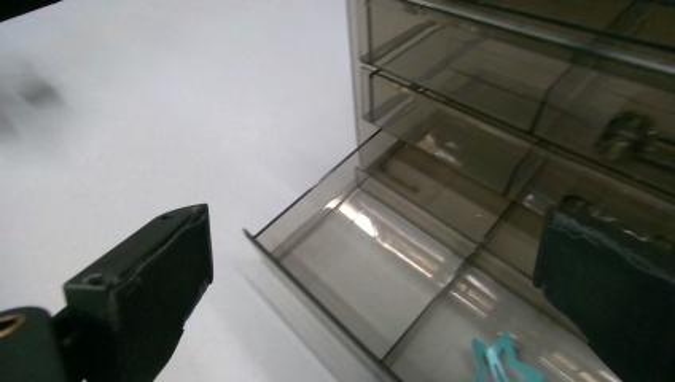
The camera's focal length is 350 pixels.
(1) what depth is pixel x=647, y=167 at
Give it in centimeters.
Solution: Close to 9.6 centimeters.
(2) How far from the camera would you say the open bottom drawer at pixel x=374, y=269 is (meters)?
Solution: Roughly 0.168 meters from the viewpoint.
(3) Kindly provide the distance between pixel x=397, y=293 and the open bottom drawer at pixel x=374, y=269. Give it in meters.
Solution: My estimate is 0.016 meters.
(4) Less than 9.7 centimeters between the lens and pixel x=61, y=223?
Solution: no
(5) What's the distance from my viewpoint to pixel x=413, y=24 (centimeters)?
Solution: Looks like 12.6 centimeters.
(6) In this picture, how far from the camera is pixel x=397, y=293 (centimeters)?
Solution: Roughly 16.0 centimeters.
